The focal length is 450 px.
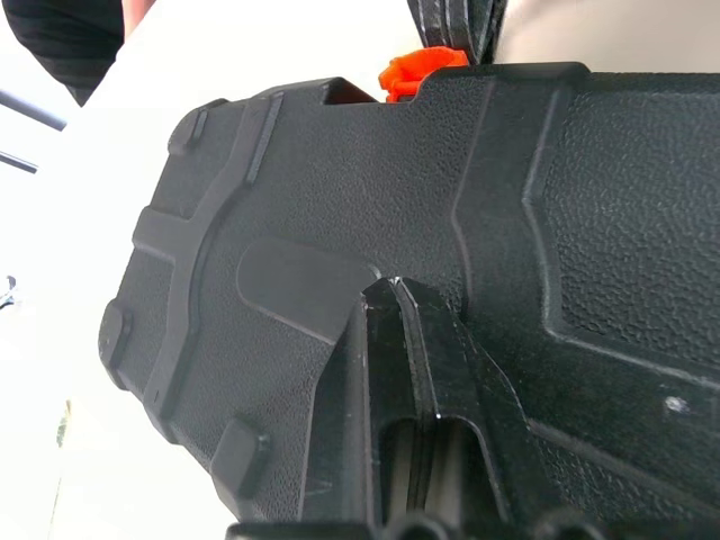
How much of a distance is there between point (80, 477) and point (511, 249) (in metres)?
0.27

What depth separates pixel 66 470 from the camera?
10.09 inches

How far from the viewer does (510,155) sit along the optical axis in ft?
0.32

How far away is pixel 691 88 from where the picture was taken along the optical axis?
0.08 m

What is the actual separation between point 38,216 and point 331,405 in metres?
0.47

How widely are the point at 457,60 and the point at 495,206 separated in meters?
0.07

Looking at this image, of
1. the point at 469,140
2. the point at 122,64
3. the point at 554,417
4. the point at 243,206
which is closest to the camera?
the point at 554,417

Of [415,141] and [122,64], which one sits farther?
[122,64]

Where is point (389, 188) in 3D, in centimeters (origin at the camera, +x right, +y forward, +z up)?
(0.7, 11.1, 2.0)

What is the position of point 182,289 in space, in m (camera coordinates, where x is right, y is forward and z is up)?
(-0.062, 0.156, -0.007)

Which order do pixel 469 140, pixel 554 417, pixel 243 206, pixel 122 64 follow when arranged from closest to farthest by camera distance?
pixel 554 417 < pixel 469 140 < pixel 243 206 < pixel 122 64

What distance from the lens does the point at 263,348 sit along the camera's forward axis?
0.13m

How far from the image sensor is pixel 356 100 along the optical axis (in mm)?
141

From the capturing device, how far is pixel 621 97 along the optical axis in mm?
90

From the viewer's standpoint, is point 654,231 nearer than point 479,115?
Yes

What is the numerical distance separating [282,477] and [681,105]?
0.12m

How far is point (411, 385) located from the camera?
0.207ft

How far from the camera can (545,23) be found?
158 mm

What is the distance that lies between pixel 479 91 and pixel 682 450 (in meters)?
0.08

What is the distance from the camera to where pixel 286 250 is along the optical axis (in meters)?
0.13

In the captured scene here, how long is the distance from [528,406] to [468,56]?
11.2 cm

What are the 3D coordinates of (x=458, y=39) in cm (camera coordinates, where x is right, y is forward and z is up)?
(3.2, 14.2, 7.4)
